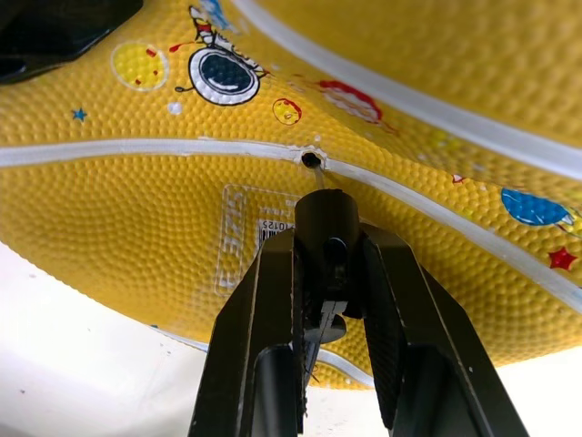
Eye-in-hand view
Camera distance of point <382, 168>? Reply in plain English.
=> About 3.9 in.
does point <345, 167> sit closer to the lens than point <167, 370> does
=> yep
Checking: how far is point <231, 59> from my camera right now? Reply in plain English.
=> 3.6 in, roughly.
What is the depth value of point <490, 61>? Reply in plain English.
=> 2.0 in, roughly.
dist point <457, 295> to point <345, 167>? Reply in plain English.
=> The distance is about 1.8 in.
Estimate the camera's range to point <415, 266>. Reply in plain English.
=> Point <415, 266> sits about 2.9 in away.
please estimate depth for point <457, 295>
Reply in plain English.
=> Somewhere near 3.7 in.
